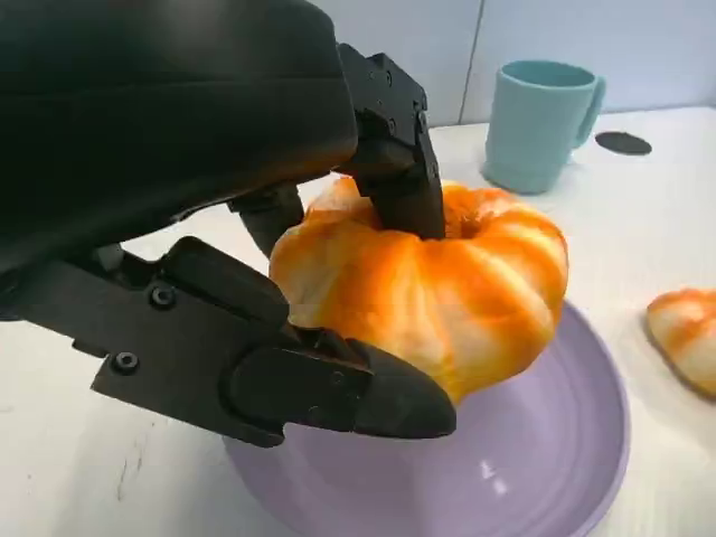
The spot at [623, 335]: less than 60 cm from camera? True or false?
True.
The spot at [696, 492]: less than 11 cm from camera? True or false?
False.
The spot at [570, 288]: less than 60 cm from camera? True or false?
True.
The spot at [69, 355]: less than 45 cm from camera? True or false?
True.
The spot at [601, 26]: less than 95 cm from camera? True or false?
True.
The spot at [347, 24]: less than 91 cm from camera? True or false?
True.
